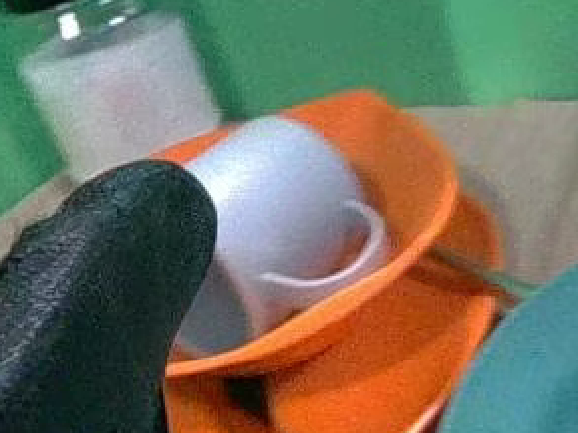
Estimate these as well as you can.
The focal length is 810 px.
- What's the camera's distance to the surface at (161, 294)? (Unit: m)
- roughly 0.088 m
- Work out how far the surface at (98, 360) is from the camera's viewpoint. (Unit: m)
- roughly 0.075 m
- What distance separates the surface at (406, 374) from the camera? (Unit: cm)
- roughly 30.3 cm
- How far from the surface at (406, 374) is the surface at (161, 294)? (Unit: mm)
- roughly 227 mm
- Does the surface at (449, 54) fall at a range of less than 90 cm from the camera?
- yes
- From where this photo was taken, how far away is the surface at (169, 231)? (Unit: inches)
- roughly 3.6 in
